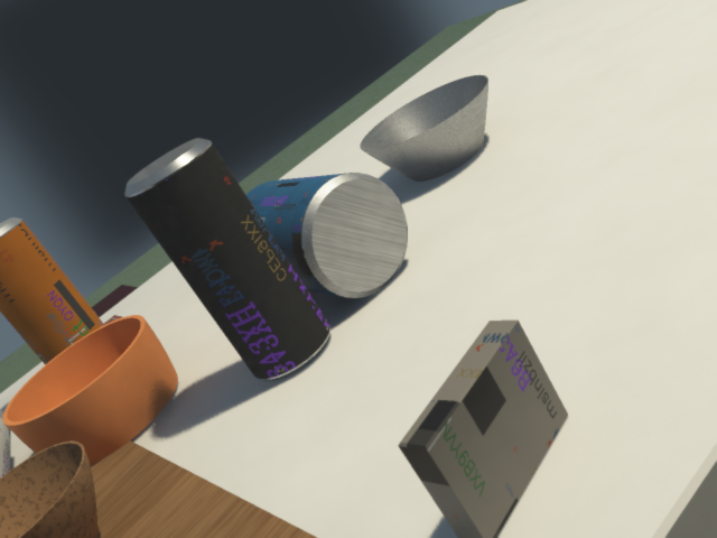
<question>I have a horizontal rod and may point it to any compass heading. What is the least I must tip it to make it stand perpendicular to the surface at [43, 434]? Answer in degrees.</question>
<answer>3</answer>
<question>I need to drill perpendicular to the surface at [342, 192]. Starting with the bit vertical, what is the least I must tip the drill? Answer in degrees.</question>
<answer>90</answer>
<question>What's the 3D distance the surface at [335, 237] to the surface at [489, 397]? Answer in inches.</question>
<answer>8.0</answer>
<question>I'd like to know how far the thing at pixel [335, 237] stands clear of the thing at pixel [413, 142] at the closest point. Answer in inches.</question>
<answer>2.4</answer>
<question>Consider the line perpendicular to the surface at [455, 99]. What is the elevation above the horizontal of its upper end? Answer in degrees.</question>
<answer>29</answer>
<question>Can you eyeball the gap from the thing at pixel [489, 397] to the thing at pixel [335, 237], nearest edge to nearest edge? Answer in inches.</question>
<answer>6.8</answer>
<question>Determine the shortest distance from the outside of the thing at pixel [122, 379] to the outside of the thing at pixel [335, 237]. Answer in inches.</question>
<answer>2.8</answer>
